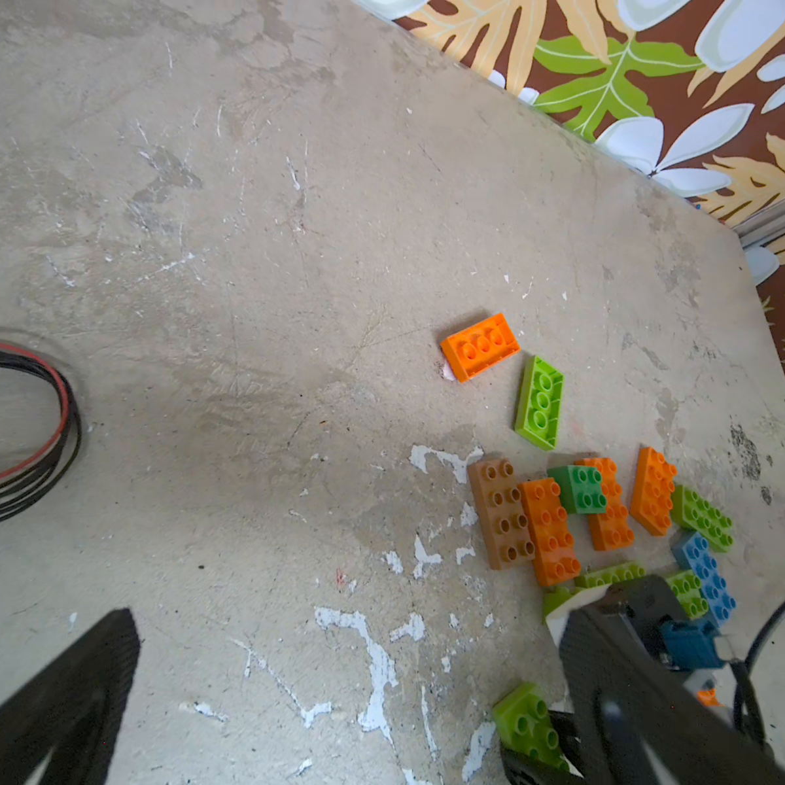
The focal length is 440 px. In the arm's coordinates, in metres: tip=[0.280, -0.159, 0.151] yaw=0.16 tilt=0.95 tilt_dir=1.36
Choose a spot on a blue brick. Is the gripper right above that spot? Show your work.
Blue brick: at (709, 574)
Spot straight below the gripper: (226, 604)
Gap right in the picture ≈ 0.393 m
Gap up in the picture ≈ 0.011 m
Picture right, in the arm's axes = (cos(yaw), sin(yaw)) = (cos(0.16), sin(0.16)) = (0.987, 0.159)
Picture up, in the arm's axes = (-sin(yaw), cos(yaw)) = (-0.159, 0.987)
Move = gap right × picture right + gap up × picture up = 0.393 × (0.987, 0.159) + 0.011 × (-0.159, 0.987) = (0.386, 0.073) m
Target = tip + move = (0.280, -0.159) + (0.386, 0.073) = (0.666, -0.086) m
Length of the move = √(0.386² + 0.073²) = 0.393 m
Lined up (within 0.02 m)? 0.393 ≥ 0.02, so no
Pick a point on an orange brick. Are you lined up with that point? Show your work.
Orange brick: at (480, 345)
Spot straight below the gripper: (226, 604)
Gap right in the picture ≈ 0.168 m
Gap up in the picture ≈ 0.161 m
Picture right, in the arm's axes = (cos(yaw), sin(yaw)) = (cos(0.16), sin(0.16)) = (0.987, 0.159)
Picture up, in the arm's axes = (-sin(yaw), cos(yaw)) = (-0.159, 0.987)
Move = gap right × picture right + gap up × picture up = 0.168 × (0.987, 0.159) + 0.161 × (-0.159, 0.987) = (0.140, 0.186) m
Target = tip + move = (0.280, -0.159) + (0.140, 0.186) = (0.420, 0.027) m
Length of the move = √(0.140² + 0.186²) = 0.233 m
Lined up (within 0.02 m)? 0.233 ≥ 0.02, so no
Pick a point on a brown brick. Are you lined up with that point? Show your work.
Brown brick: at (500, 511)
Spot straight below the gripper: (226, 604)
Gap right in the picture ≈ 0.170 m
Gap up in the picture ≈ 0.048 m
Picture right, in the arm's axes = (cos(yaw), sin(yaw)) = (cos(0.16), sin(0.16)) = (0.987, 0.159)
Picture up, in the arm's axes = (-sin(yaw), cos(yaw)) = (-0.159, 0.987)
Move = gap right × picture right + gap up × picture up = 0.170 × (0.987, 0.159) + 0.048 × (-0.159, 0.987) = (0.160, 0.074) m
Target = tip + move = (0.280, -0.159) + (0.160, 0.074) = (0.440, -0.085) m
Length of the move = √(0.160² + 0.074²) = 0.176 m
Lined up (within 0.02 m)? 0.176 ≥ 0.02, so no
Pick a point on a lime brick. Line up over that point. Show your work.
Lime brick: at (539, 400)
Spot straight below the gripper: (226, 604)
Gap right in the picture ≈ 0.223 m
Gap up in the picture ≈ 0.129 m
Picture right, in the arm's axes = (cos(yaw), sin(yaw)) = (cos(0.16), sin(0.16)) = (0.987, 0.159)
Picture up, in the arm's axes = (-sin(yaw), cos(yaw)) = (-0.159, 0.987)
Move = gap right × picture right + gap up × picture up = 0.223 × (0.987, 0.159) + 0.129 × (-0.159, 0.987) = (0.200, 0.163) m
Target = tip + move = (0.280, -0.159) + (0.200, 0.163) = (0.480, 0.004) m
Length of the move = √(0.200² + 0.163²) = 0.258 m
Already lined up (within 0.02 m)? 0.258 ≥ 0.02, so no
